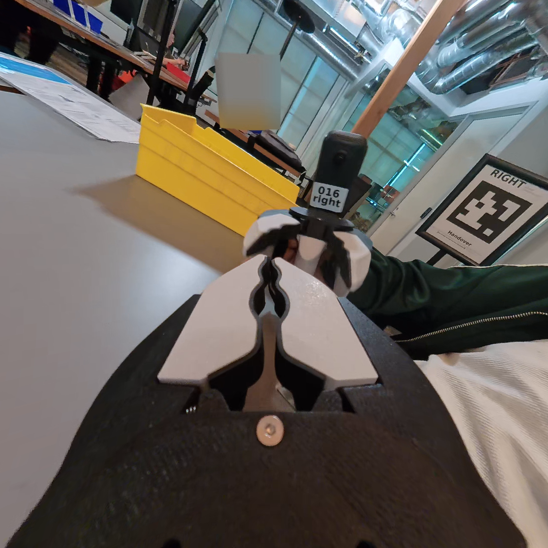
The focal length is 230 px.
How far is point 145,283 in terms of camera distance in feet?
0.73

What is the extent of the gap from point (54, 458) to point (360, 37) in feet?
19.02

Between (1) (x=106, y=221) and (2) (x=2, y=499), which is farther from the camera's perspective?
(1) (x=106, y=221)

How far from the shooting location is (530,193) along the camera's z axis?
697mm

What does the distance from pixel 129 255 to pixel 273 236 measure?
15.9 centimetres

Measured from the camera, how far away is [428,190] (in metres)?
3.20

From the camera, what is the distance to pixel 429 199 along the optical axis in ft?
10.14

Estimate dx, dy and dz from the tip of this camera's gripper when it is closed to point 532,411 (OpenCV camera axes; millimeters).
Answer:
(240, 136, 68)

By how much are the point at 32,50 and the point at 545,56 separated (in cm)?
481.4

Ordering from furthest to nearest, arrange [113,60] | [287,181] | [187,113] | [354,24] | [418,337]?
[354,24] > [187,113] > [113,60] > [287,181] > [418,337]

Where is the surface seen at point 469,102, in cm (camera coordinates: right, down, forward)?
(272.1, -238.3, 320.2)

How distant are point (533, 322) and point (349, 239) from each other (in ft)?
0.90

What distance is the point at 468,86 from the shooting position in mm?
3186

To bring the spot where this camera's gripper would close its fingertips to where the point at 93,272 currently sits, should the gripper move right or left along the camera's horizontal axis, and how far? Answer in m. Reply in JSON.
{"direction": "left", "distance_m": 0.156}

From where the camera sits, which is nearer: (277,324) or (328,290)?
(328,290)

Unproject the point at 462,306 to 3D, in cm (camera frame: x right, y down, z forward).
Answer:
(29.5, 5.1, 35.9)

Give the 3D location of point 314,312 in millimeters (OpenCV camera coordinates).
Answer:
(15, 14, 87)

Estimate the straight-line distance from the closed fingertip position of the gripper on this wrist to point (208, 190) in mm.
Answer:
289

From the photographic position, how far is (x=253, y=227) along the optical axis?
186 mm

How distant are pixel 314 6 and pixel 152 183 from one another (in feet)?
18.26

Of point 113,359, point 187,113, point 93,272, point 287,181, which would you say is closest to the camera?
point 113,359

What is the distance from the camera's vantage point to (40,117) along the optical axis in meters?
0.35

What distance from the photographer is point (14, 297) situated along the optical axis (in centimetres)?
15.4

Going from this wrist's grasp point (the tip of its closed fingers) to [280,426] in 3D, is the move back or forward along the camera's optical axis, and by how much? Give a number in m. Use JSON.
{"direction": "back", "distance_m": 0.093}

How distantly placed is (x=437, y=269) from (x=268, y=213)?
1.138ft

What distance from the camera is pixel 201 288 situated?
0.848ft

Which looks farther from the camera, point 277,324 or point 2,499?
point 277,324
